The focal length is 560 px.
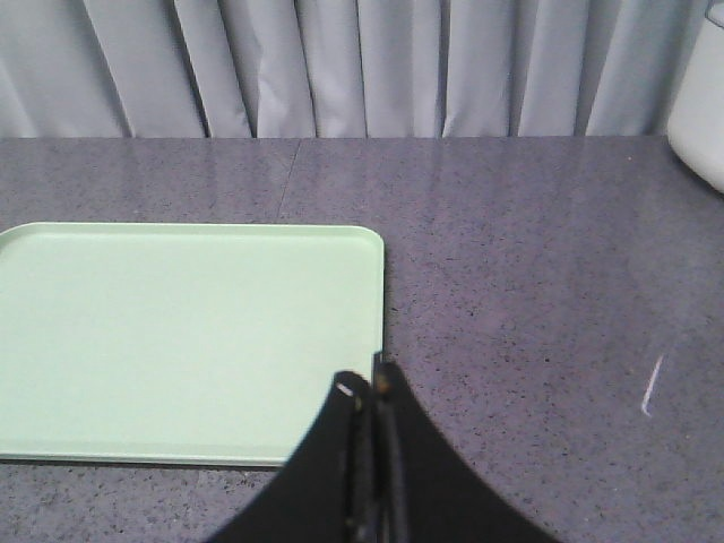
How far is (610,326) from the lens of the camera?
441 millimetres

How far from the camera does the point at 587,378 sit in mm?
398

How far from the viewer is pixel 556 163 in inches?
26.40

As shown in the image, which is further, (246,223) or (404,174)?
(404,174)

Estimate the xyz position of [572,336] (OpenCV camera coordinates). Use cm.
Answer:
(16.6, 6.0, 43.2)

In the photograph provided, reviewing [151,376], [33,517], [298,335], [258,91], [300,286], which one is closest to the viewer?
[33,517]

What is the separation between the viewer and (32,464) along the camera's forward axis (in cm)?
35.2

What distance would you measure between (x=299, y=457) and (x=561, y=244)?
49.9cm

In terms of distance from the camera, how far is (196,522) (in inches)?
12.57

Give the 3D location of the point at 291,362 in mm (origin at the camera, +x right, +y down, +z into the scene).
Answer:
(-50, 77, 414)

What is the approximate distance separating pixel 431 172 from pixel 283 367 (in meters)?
0.342

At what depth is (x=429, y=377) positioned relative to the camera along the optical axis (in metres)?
0.402

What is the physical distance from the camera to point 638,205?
1.931ft

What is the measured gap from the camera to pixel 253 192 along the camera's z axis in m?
0.631

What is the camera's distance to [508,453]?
35.1 cm

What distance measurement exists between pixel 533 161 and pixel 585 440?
402mm

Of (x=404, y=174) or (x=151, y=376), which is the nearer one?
(x=151, y=376)

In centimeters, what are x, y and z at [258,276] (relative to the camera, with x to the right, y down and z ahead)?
(-8.9, 1.6, 49.8)

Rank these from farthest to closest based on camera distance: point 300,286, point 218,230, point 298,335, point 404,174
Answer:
1. point 404,174
2. point 218,230
3. point 300,286
4. point 298,335

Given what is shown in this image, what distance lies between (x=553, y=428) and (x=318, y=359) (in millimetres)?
169

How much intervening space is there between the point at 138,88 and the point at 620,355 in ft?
2.081

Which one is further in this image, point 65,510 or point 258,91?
point 258,91

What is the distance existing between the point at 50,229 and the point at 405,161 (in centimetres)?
39.8
